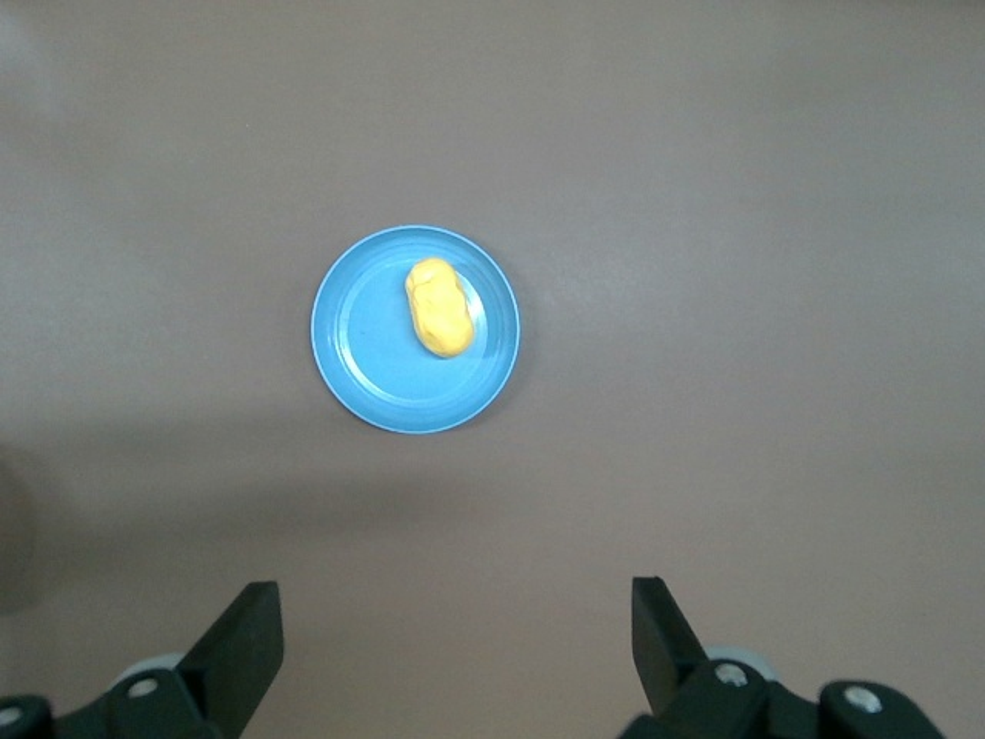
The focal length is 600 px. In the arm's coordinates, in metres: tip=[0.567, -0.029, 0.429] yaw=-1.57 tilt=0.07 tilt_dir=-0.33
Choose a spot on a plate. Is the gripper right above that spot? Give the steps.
Plate: pixel (380, 373)
Spot straight below the gripper: (471, 413)
Error right in the picture ≈ -0.088 m
Error up in the picture ≈ 0.039 m
Picture right, in the arm's axes = (cos(yaw), sin(yaw)) = (cos(-1.57), sin(-1.57)) = (0.001, -1.000)
Picture up, in the arm's axes = (-sin(yaw), cos(yaw)) = (1.000, 0.001)
Move = error right × picture right + error up × picture up = -0.088 × (0.001, -1.000) + 0.039 × (1.000, 0.001) = (0.039, 0.088) m
Target = tip + move = (0.567, -0.029) + (0.039, 0.088) = (0.606, 0.059) m
Length of the move = √(0.039² + 0.088²) = 0.096 m
Lined up (within 0.02 m)? 0.096 ≥ 0.02, so no
